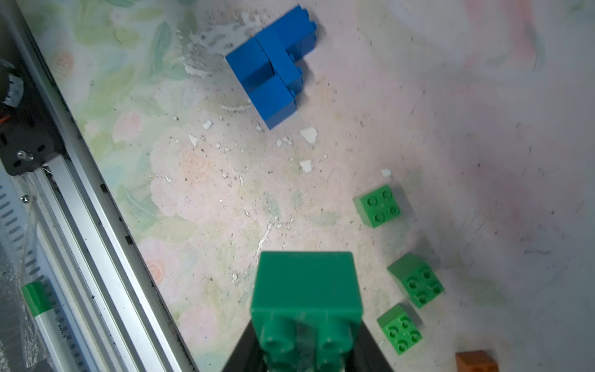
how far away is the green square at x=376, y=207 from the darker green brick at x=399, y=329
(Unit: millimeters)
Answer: 127 mm
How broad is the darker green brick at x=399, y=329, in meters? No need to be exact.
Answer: 0.03 m
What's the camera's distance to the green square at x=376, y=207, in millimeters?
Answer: 212 mm
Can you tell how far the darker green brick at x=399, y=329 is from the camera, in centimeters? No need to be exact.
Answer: 22 cm
